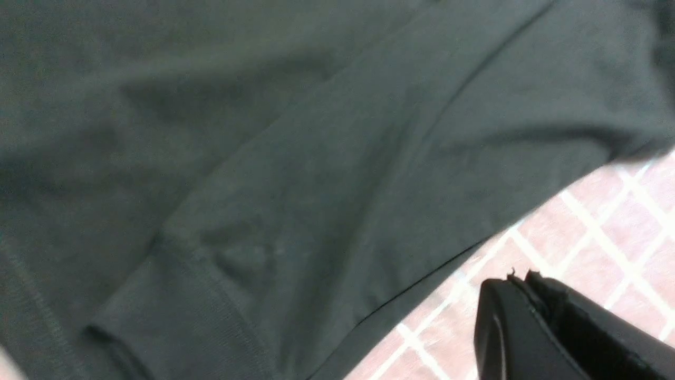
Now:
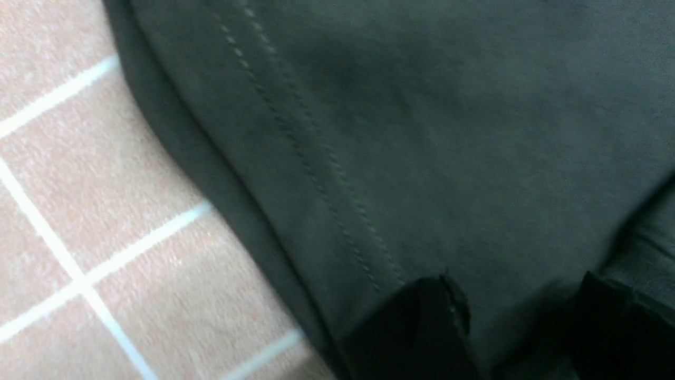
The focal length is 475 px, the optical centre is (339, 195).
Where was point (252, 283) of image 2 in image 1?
out of view
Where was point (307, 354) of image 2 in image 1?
out of view
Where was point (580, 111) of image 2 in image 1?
[118, 195]
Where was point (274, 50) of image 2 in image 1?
out of view
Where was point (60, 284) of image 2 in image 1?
out of view
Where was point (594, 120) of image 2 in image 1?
[126, 198]
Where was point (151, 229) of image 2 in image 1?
out of view
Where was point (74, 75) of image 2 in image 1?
out of view
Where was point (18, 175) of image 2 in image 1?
out of view
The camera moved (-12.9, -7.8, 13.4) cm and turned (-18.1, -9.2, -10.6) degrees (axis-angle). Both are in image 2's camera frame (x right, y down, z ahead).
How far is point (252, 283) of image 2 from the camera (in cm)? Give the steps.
In image 1: out of view, so can't triangulate
Depth: about 11.8 cm
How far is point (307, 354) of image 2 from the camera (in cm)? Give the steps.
In image 1: out of view, so can't triangulate
Depth: about 12.0 cm
